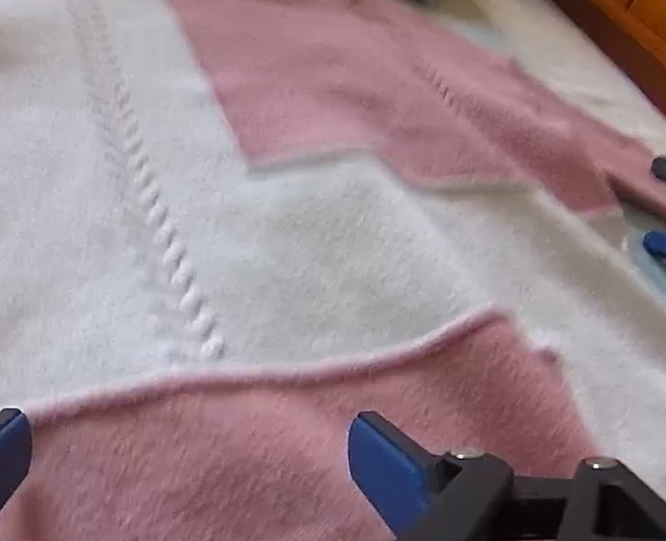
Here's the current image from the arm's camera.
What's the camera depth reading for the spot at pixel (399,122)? 35.1 centimeters or so.
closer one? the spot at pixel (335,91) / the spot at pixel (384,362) The spot at pixel (384,362) is closer.
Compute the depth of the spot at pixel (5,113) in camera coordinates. It's about 22.5 centimeters away.
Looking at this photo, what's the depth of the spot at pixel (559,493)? Maybe 9.4 centimeters.
